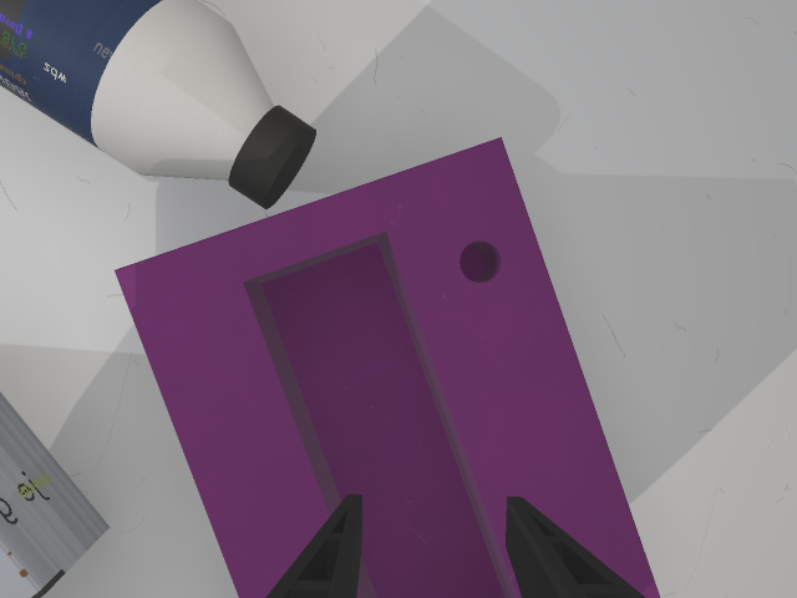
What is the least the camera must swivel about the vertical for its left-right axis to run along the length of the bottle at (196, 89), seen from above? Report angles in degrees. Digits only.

33

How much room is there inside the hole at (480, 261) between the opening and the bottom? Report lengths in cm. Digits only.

2.1

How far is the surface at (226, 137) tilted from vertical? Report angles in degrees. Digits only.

56

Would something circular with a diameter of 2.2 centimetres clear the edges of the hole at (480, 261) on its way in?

No.

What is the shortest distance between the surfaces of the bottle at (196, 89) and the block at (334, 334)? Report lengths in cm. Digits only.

0.6

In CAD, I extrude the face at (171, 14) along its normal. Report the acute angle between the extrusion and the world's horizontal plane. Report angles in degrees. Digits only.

57

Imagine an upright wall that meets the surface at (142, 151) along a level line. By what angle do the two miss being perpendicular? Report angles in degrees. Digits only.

61

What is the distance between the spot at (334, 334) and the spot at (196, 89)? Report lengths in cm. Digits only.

9.0

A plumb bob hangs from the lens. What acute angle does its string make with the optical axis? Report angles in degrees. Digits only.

6

